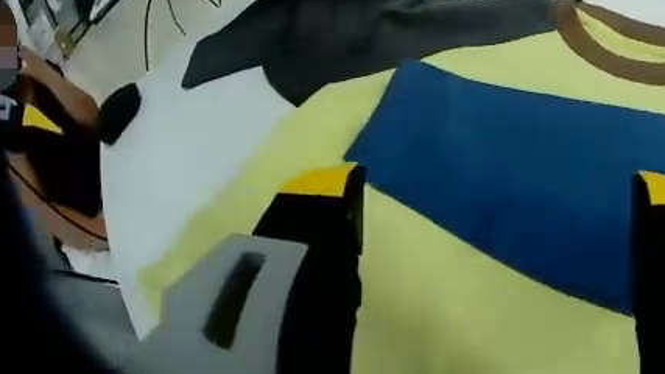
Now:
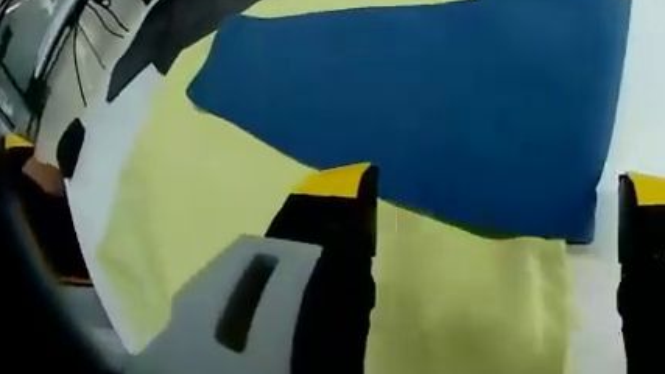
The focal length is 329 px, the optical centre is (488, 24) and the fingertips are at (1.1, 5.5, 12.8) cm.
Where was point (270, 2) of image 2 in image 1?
[467, 56]
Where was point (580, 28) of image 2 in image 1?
out of view
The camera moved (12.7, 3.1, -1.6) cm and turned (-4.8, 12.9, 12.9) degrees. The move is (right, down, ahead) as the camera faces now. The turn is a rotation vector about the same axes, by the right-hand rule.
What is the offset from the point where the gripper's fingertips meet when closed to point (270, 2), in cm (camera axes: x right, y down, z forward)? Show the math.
Match in image 1: (467, 56)
Lens distortion: too large to triangulate
Depth by eye ≈ 23.8 cm
Right of the camera ≈ -18.8 cm
Down from the camera ≈ -1.9 cm
From the fingertips = (right, down, depth) - fingertips = (-18.8, -1.9, 23.8) - (1.1, 5.5, 12.8) = (-19.9, -7.4, 11.0) cm
Would closing now pinch that exact spot? no
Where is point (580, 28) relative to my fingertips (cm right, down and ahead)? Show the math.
Match in image 1: out of view, so can't triangulate
Depth by eye ≈ 17.9 cm
Right of the camera = (x - centre x) × depth / focal length = (580 - 488) × 17.9 / 329 = 5.0 cm
Down from the camera = (y - centre y) × depth / focal length = (28 - 24) × 17.9 / 329 = 0.2 cm
From the fingertips = (right, down, depth) - fingertips = (5.0, 0.2, 17.9) - (1.1, 5.5, 12.8) = (3.9, -5.3, 5.1) cm
Would closing now pinch that exact spot? no
